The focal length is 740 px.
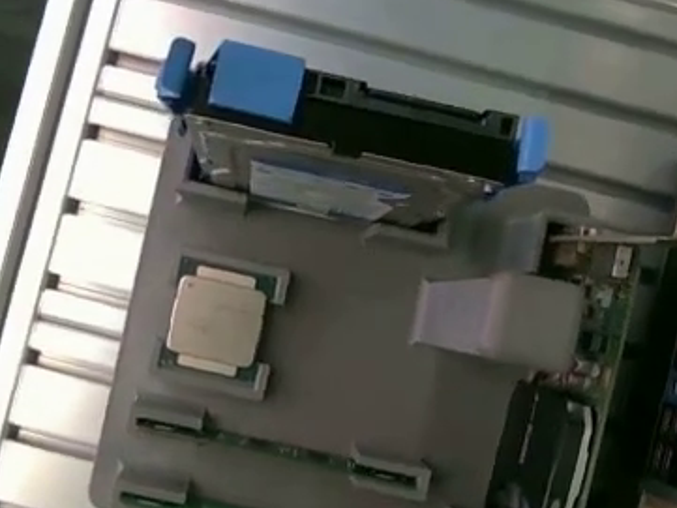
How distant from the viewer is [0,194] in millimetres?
366

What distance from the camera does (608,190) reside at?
1.317 feet

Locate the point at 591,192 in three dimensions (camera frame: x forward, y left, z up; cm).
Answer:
(40.1, -13.0, 3.2)

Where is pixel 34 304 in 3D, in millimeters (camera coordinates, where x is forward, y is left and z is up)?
(363, 156, -26)

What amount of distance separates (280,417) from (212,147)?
0.162 metres

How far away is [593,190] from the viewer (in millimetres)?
401

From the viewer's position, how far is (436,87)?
394 millimetres

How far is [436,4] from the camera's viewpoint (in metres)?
0.398

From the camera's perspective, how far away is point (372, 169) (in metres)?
0.237

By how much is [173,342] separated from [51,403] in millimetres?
76

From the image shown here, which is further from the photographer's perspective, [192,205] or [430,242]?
[192,205]

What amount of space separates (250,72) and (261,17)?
180mm

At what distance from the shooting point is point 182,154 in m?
0.369

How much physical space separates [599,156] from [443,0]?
0.115 m

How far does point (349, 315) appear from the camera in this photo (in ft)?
1.223

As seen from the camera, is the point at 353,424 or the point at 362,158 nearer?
the point at 362,158

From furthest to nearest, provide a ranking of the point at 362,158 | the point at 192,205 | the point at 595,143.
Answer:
the point at 595,143, the point at 192,205, the point at 362,158

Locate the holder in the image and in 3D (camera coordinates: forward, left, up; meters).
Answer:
(368, 385), at (0.371, -0.014, -0.066)
